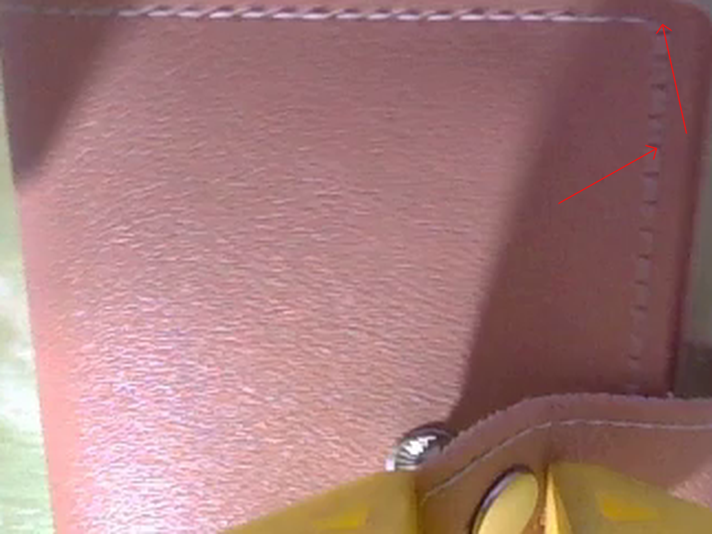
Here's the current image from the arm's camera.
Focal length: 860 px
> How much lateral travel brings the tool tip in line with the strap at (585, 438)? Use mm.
Right by 11 millimetres
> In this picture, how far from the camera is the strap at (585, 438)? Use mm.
90 millimetres
